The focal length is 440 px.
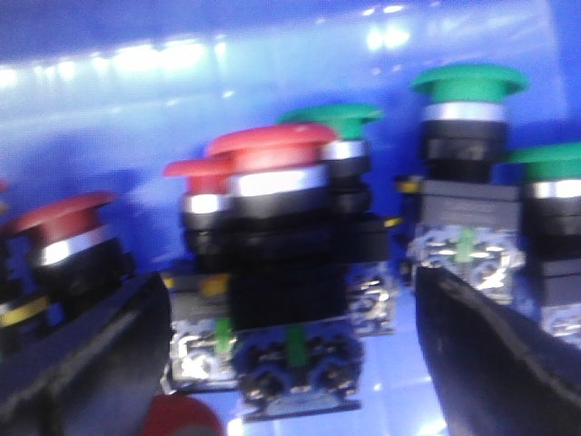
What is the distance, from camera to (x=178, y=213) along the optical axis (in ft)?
0.564

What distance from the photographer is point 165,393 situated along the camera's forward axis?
5.74 inches

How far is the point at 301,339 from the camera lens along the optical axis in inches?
4.88

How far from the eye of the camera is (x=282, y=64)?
0.176m

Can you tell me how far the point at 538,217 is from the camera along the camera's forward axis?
154mm

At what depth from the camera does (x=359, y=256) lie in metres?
0.147

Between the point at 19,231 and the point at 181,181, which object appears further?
the point at 181,181

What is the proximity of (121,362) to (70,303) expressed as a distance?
0.246 ft

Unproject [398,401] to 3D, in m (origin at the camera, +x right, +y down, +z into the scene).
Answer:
(0.042, 0.080, 0.176)

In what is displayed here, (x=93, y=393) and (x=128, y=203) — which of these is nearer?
(x=93, y=393)

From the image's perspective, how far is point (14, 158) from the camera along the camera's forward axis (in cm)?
17.0

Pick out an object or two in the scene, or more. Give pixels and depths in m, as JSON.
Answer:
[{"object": "red button", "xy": [273, 150], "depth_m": 0.121}]

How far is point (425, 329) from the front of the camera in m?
0.104

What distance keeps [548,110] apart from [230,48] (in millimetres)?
128

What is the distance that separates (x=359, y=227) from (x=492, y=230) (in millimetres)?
44

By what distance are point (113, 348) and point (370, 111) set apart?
0.103 m

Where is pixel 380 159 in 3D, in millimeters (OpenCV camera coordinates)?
(35, -15, 175)

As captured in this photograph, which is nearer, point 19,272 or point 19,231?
point 19,231
